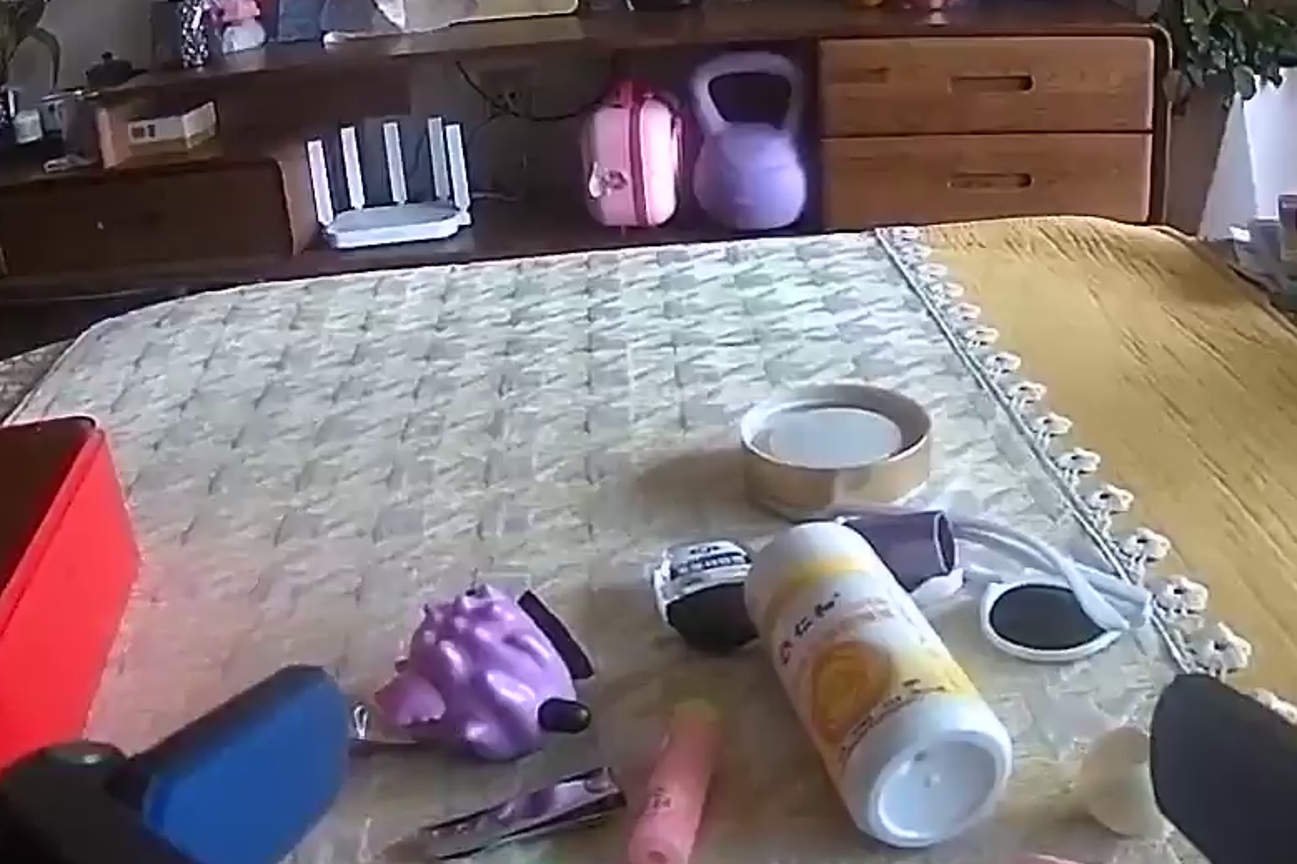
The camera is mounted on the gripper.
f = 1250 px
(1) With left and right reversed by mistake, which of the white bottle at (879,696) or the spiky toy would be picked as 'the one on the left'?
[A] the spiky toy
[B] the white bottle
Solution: [B]
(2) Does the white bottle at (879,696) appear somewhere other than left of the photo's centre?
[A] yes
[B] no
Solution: [A]
